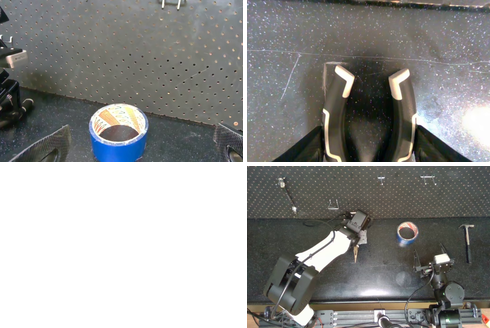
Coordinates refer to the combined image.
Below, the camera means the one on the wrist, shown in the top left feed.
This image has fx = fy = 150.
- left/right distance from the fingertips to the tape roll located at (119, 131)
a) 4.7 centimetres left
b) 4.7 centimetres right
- a) 4.7 centimetres left
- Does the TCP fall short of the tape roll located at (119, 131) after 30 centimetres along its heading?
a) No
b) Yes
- a) No
